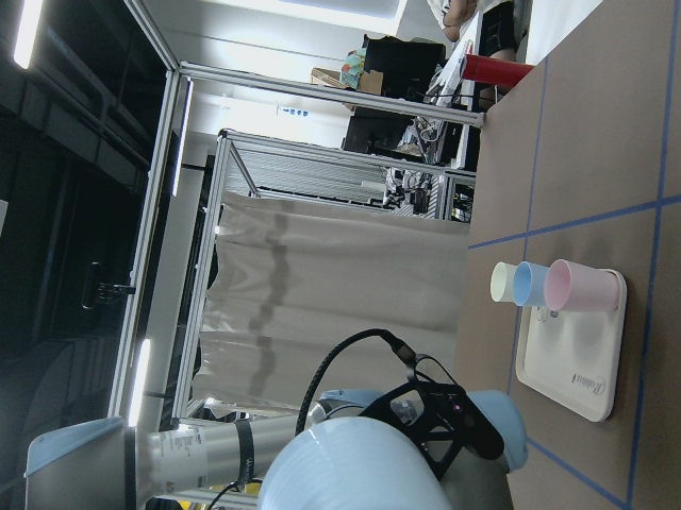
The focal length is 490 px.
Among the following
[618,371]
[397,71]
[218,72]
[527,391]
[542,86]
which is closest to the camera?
[618,371]

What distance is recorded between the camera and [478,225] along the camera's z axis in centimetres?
137.6

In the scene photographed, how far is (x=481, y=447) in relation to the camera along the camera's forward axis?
1.269ft

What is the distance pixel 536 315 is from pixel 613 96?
16.02 inches

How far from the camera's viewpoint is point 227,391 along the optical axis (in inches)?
76.91

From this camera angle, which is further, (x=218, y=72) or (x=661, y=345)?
(x=218, y=72)

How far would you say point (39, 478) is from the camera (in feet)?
1.979

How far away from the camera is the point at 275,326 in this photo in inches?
77.56

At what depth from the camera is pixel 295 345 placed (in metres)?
1.968

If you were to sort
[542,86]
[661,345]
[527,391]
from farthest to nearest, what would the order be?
1. [542,86]
2. [527,391]
3. [661,345]

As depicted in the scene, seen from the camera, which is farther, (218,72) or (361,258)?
(361,258)

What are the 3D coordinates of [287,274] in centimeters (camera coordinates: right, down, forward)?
(-21.8, 8.6, 198.7)

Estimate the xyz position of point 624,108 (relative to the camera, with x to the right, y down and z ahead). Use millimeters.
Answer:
(435, -223, 757)

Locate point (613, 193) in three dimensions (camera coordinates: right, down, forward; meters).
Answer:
(0.416, -0.091, 0.753)

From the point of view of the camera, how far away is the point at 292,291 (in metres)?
1.984

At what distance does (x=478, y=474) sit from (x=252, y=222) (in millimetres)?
1697

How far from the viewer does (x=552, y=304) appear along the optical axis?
29.04 inches

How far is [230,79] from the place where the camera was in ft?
4.660

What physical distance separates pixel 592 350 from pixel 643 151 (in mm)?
300

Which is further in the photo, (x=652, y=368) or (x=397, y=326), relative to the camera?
(x=397, y=326)

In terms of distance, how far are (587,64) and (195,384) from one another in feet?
5.617

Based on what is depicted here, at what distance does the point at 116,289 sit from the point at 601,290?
117.1 centimetres

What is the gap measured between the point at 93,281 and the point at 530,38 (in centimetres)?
141.8
